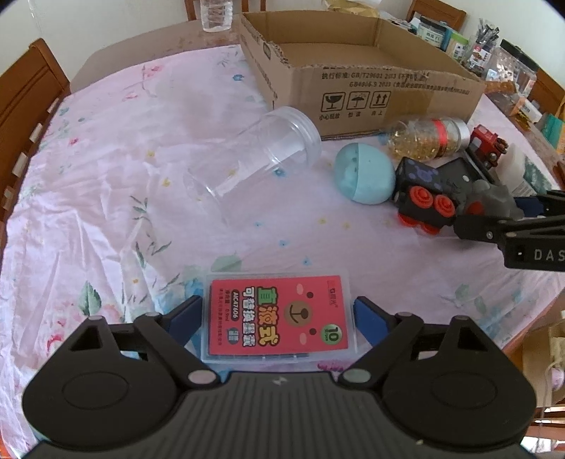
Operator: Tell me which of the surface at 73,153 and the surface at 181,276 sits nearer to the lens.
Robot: the surface at 181,276
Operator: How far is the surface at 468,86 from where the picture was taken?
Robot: 19.7 cm
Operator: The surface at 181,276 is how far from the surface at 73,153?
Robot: 21.2 cm
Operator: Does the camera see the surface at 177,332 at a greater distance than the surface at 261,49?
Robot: nope
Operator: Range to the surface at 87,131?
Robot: 23.3 cm
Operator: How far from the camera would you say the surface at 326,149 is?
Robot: 22.1 cm
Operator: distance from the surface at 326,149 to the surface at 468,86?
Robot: 18.8 cm
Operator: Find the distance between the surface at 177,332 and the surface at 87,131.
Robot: 28.1 cm
